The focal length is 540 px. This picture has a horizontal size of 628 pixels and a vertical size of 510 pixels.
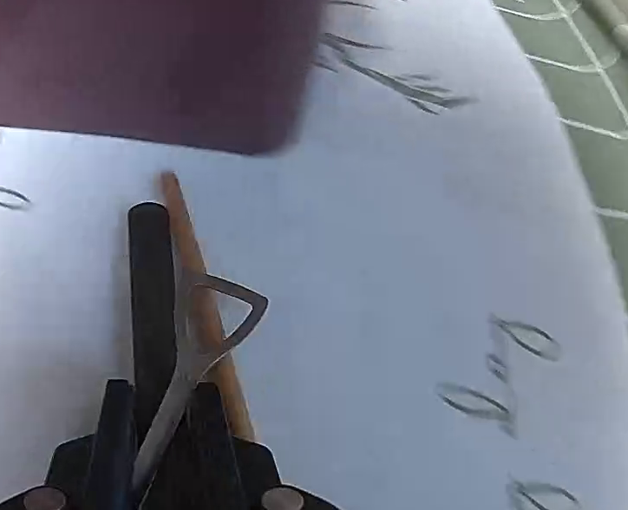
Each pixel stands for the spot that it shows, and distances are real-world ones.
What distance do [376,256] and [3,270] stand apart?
11.5 cm

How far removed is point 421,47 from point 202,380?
18.3cm

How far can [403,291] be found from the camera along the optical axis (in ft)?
0.532

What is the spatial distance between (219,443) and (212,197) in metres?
0.092

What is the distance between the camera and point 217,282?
14.5 centimetres

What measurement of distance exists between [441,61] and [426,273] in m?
0.116

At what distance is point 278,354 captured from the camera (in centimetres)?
14.4

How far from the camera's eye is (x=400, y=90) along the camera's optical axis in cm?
21.3

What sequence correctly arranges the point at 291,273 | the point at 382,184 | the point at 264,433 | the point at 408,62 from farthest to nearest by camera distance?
the point at 408,62 → the point at 382,184 → the point at 291,273 → the point at 264,433

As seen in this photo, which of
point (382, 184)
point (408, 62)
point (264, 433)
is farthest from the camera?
point (408, 62)

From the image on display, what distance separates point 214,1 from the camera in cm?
12.6

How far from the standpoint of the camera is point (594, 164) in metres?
0.216

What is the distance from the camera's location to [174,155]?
174 millimetres

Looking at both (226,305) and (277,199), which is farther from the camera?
(277,199)

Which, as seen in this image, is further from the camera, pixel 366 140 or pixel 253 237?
pixel 366 140

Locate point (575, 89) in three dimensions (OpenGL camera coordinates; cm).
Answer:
(14.0, 8.2, -24.4)

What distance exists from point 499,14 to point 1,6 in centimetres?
25.6

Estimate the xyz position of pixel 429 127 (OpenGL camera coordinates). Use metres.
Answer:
(0.047, 0.049, -0.204)

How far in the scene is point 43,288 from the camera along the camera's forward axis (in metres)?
0.140

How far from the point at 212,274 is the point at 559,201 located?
0.139m

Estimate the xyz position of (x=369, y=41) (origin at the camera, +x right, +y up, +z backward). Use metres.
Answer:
(0.029, 0.095, -0.229)

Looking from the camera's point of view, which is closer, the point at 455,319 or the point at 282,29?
the point at 282,29

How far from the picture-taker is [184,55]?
14.3 centimetres
